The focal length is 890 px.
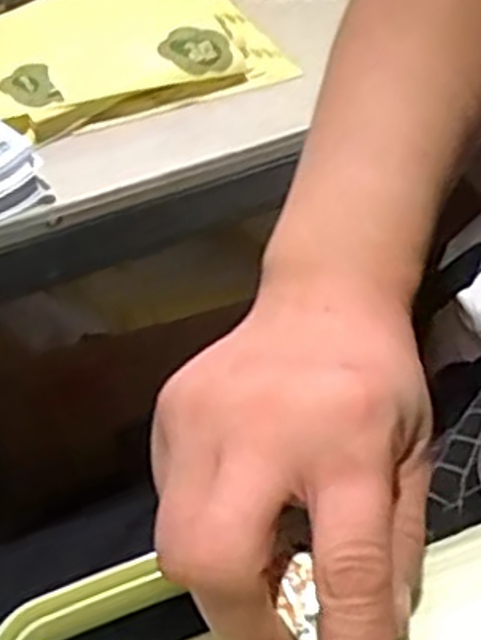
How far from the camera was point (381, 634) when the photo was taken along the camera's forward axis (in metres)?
0.238

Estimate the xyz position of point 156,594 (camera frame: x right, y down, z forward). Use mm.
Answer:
(-33, 107, 348)

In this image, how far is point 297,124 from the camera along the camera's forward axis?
632mm

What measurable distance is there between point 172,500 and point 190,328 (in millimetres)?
591

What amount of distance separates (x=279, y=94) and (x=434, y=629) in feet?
1.545

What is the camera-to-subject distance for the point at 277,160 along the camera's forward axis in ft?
2.073

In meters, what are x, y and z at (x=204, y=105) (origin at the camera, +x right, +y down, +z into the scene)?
(-0.027, -0.157, 0.655)

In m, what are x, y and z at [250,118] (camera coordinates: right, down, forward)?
(0.007, -0.145, 0.645)

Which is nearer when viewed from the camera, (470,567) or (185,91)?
(470,567)

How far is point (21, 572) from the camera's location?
1.308 ft

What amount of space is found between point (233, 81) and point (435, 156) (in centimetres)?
33.9

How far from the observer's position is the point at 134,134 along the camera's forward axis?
2.081ft

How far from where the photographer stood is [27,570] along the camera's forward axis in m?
0.397

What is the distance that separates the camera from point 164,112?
647mm

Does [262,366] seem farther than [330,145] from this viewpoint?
No

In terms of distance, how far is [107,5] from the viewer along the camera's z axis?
2.331ft

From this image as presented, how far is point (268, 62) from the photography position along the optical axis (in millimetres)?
690

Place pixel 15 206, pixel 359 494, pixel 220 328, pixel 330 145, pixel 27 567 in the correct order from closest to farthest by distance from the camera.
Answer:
pixel 359 494, pixel 330 145, pixel 27 567, pixel 15 206, pixel 220 328

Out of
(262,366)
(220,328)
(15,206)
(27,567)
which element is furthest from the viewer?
(220,328)

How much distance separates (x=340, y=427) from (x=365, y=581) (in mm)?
43

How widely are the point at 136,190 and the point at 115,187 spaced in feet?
0.053

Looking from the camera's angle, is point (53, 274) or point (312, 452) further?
point (53, 274)

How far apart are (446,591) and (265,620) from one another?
72 millimetres
